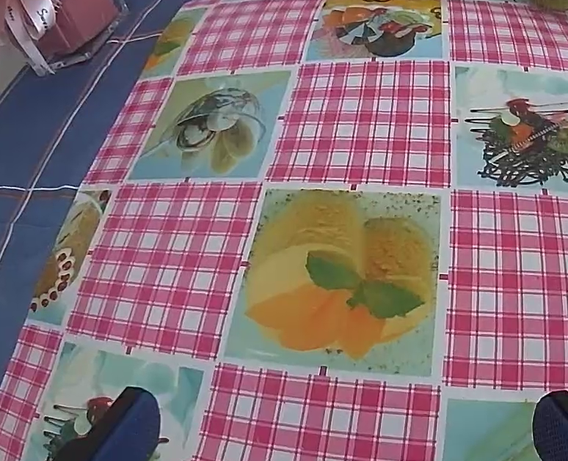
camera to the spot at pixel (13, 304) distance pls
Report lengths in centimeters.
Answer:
30
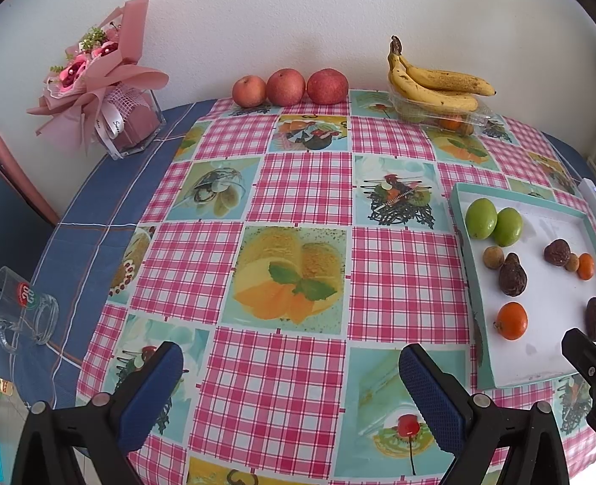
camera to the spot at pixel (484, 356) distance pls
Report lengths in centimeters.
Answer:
16
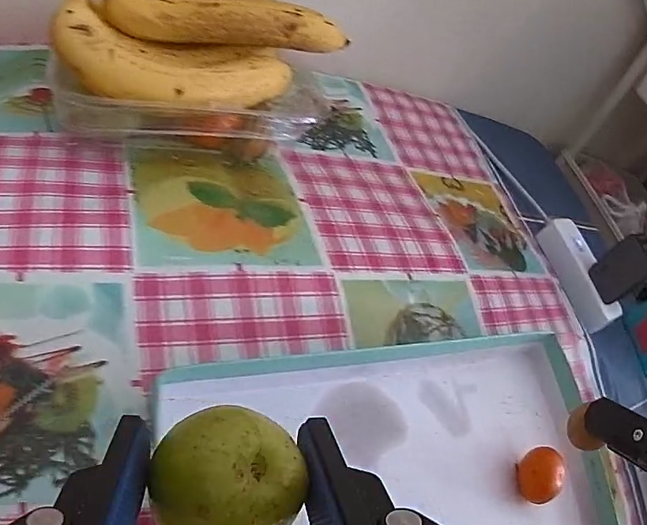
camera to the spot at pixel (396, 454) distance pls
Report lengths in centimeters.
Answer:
25
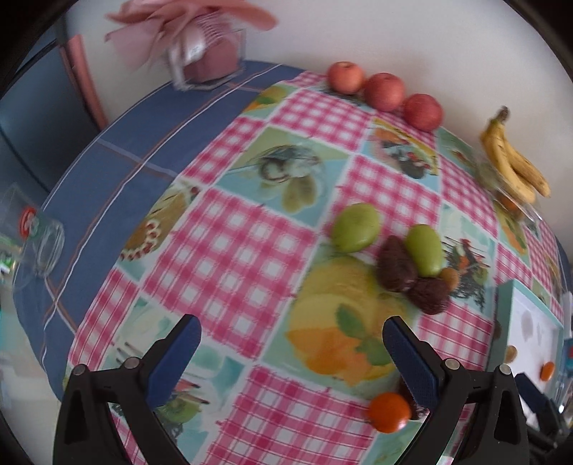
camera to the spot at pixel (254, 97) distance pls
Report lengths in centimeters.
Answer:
29
